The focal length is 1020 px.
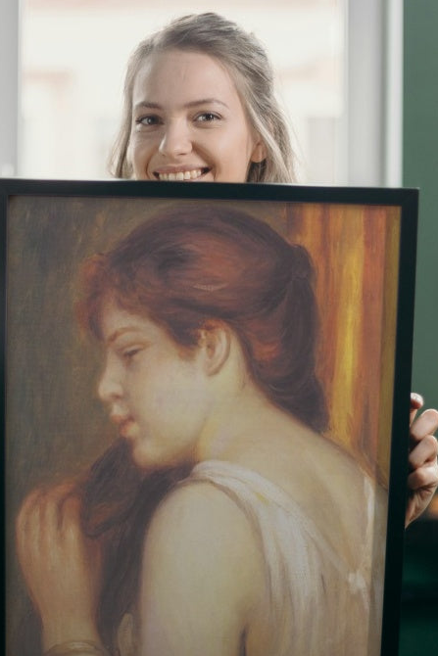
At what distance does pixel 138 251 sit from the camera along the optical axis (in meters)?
0.93

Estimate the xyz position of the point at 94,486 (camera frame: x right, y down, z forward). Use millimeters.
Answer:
(-116, 147, 937)

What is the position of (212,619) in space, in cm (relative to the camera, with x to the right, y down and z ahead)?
(-1, 27, 94)

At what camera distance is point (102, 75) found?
2.63 metres

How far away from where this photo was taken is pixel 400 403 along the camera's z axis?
3.04 ft

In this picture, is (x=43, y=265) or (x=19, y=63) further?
(x=19, y=63)

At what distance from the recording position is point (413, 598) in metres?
2.36

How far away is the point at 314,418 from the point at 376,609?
187 millimetres

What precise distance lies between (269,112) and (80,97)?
5.01 ft

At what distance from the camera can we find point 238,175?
115 cm

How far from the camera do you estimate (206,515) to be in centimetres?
94

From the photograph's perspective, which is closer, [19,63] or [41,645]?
[41,645]

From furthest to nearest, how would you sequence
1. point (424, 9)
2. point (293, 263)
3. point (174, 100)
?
point (424, 9) → point (174, 100) → point (293, 263)

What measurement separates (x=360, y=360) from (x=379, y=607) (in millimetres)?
230

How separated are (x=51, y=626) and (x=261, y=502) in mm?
228

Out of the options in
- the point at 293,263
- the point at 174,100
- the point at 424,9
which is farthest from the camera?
the point at 424,9

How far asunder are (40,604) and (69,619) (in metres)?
0.03

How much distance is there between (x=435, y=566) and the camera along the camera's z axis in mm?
2512

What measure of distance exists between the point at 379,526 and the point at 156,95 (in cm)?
52

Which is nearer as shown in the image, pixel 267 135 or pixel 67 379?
pixel 67 379

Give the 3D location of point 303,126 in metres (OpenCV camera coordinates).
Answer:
(0.22, -0.52, 2.65)

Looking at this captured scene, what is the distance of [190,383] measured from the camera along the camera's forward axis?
940 mm

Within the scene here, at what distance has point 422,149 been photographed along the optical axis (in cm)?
257
